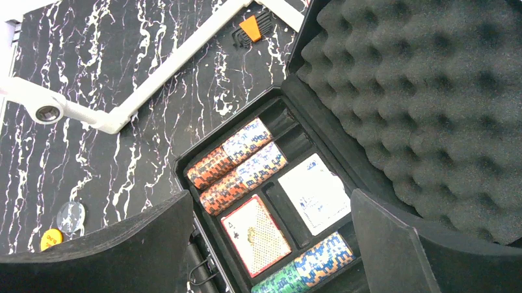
Prompt: If I wanted my jaws lined up with the green roll, how far would I slide sideways? Report lengths in m.
Response: Right by 0.010 m.

Prompt: Let me know the depth of the green roll. Report lengths in m.
Response: 0.341 m.

